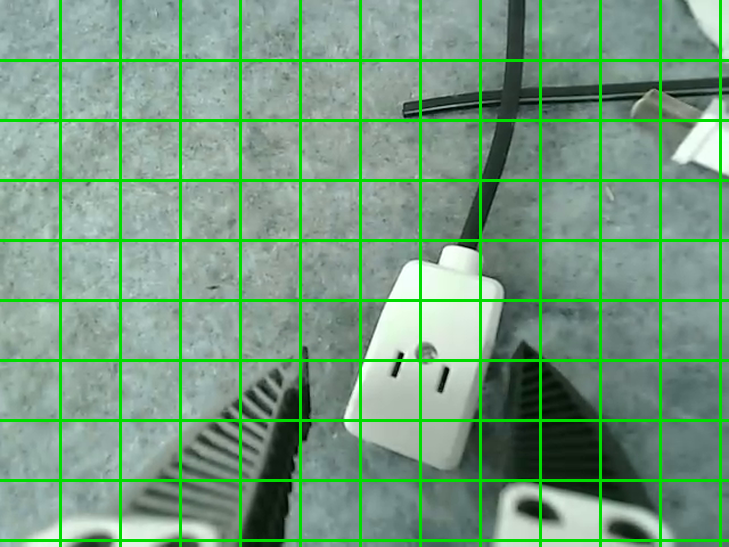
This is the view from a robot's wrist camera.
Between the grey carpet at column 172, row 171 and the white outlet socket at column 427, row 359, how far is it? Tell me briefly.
11.3 cm
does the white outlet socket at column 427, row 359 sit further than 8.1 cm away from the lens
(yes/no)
yes
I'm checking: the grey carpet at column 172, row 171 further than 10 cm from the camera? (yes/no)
yes
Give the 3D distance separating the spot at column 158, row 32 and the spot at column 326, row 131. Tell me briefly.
roughly 8.3 cm
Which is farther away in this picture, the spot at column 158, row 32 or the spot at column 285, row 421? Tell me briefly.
The spot at column 158, row 32 is the farther one.
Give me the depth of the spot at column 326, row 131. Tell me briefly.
17.2 cm from the camera.
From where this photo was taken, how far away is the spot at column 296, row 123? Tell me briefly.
Estimated at 17.5 cm.
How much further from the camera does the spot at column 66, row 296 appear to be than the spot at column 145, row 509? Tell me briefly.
Roughly 9.8 cm farther from the camera.
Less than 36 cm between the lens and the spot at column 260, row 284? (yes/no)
yes
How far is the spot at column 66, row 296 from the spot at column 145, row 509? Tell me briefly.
Around 12.2 cm, point to point.
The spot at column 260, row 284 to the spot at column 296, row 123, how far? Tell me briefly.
It comes to 5.6 cm.
